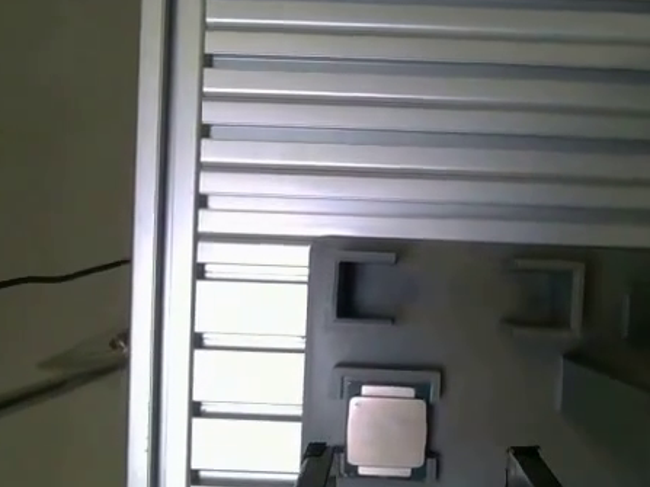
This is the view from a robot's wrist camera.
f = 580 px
- How much distance separates the camera from the grey fixture seen at (x=493, y=356)? A rough figure will do.
- Looks like 31 cm.
- What is the depth value of the cpu seen at (x=384, y=431)? A rough figure will do.
- Looks like 30 cm.
- camera to the point at (x=61, y=367) distance pls
A rough figure will do.
- 120 cm or so.
- closer to camera: the point at (x=448, y=470) or the point at (x=58, y=183)?
- the point at (x=448, y=470)
